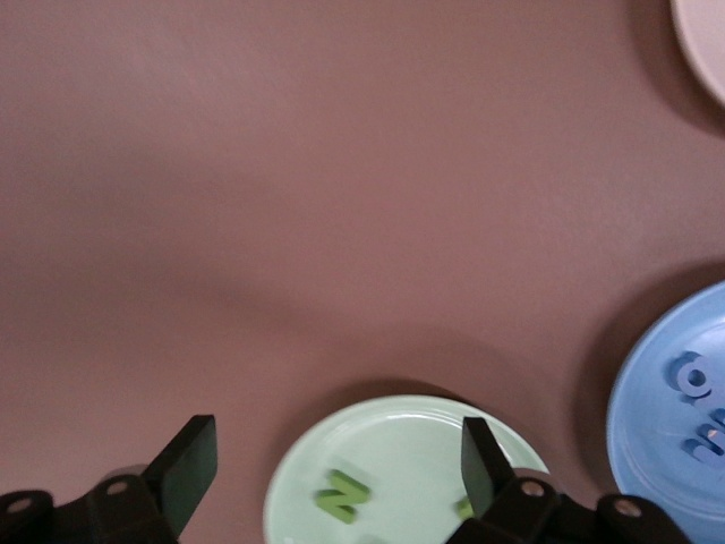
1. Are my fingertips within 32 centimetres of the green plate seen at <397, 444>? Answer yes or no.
Yes.
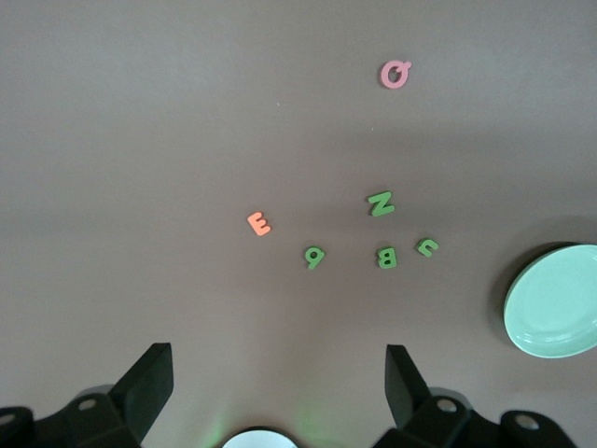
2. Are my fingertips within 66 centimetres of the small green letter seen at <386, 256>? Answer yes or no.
Yes.
